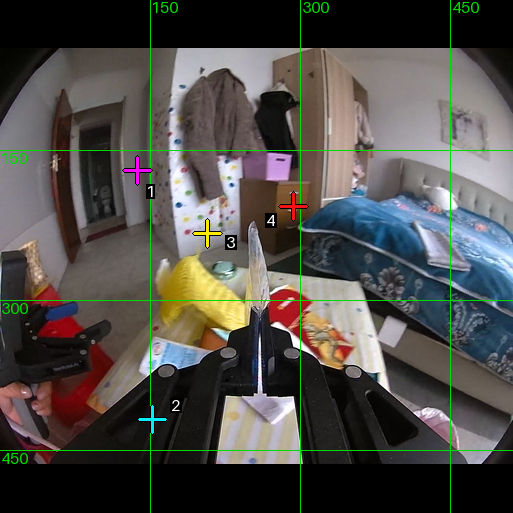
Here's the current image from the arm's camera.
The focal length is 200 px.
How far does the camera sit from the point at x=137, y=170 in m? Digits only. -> 2.22
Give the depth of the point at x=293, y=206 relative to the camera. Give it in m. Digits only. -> 1.52
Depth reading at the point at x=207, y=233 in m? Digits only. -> 1.61
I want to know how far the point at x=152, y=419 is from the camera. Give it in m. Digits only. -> 0.04
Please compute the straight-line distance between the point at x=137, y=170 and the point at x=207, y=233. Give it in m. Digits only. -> 1.83
